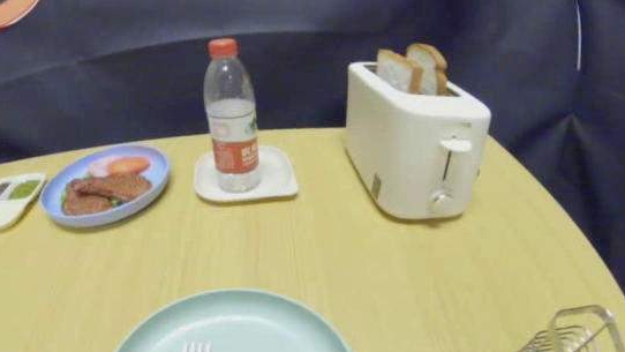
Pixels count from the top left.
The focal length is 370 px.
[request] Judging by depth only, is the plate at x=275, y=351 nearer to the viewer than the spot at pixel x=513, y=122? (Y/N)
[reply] Y.
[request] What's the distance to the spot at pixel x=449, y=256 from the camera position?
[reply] Around 41.1 centimeters.
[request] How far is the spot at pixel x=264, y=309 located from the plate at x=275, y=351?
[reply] Roughly 4.5 centimeters.
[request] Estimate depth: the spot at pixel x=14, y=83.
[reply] I'd estimate 59.3 centimeters.
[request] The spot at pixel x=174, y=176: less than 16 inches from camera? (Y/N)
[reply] N.
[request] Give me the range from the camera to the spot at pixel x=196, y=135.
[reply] 68.8 centimeters or so.
